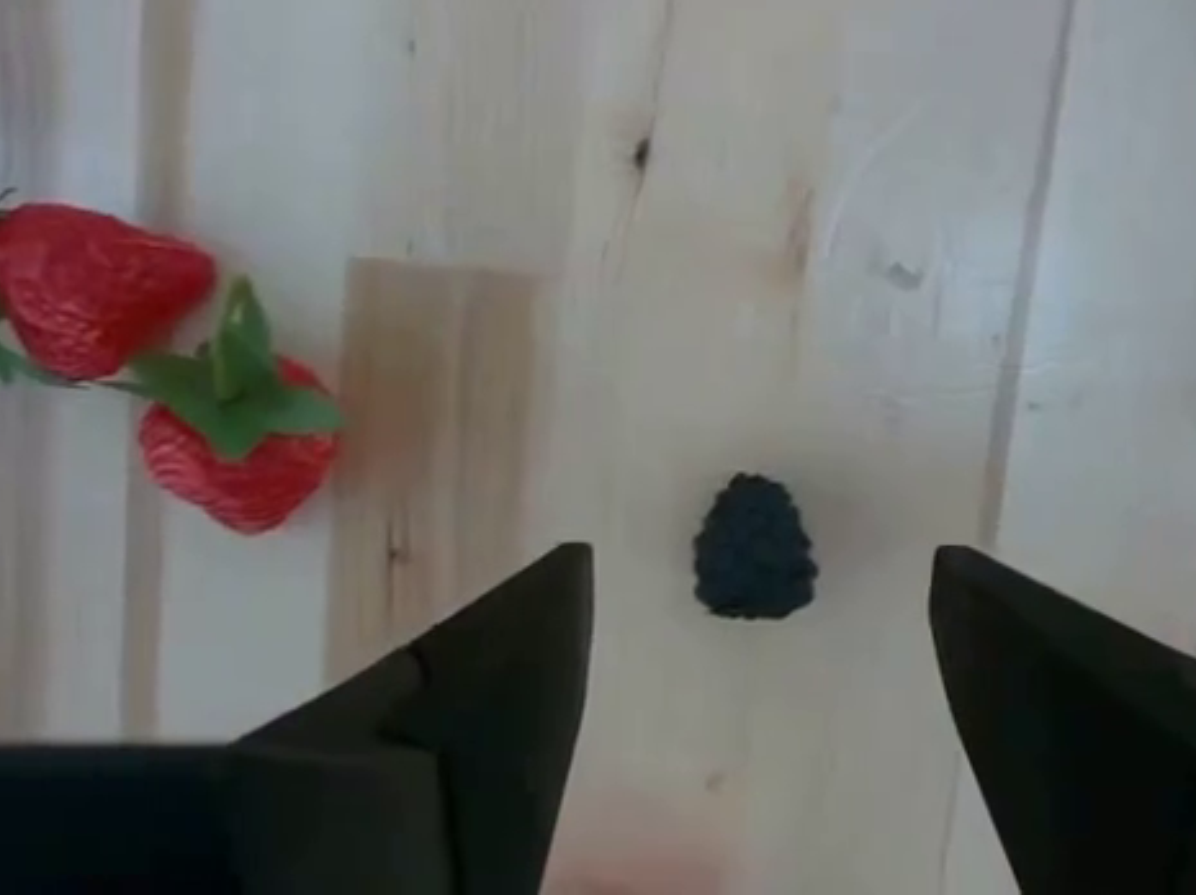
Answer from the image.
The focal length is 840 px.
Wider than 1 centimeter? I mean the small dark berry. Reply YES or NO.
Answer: YES
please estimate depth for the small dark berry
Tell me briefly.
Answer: In this image, the depth of the small dark berry is roughly 15.1 centimeters.
